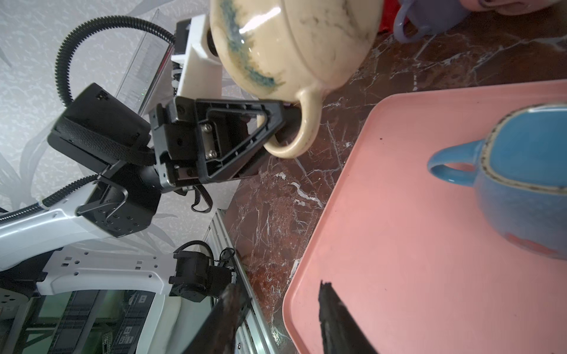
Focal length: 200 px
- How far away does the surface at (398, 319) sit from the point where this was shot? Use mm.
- In camera coordinates, the surface at (398, 319) has a depth of 216 millimetres.
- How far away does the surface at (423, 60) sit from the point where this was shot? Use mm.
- In camera coordinates, the surface at (423, 60) has a depth of 298 millimetres.
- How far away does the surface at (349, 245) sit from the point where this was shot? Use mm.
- In camera coordinates, the surface at (349, 245) has a depth of 290 millimetres.
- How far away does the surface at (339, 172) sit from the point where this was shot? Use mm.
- In camera coordinates, the surface at (339, 172) has a depth of 354 millimetres.
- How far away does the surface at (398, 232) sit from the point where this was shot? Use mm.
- In camera coordinates, the surface at (398, 232) has a depth of 245 millimetres.
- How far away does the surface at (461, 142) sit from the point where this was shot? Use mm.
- In camera coordinates, the surface at (461, 142) has a depth of 225 millimetres.
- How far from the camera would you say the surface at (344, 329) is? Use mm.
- Seen from the camera, the surface at (344, 329) lies at a depth of 65 millimetres.
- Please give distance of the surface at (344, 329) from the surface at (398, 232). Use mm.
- The surface at (398, 232) lies at a distance from the surface at (344, 329) of about 221 millimetres.
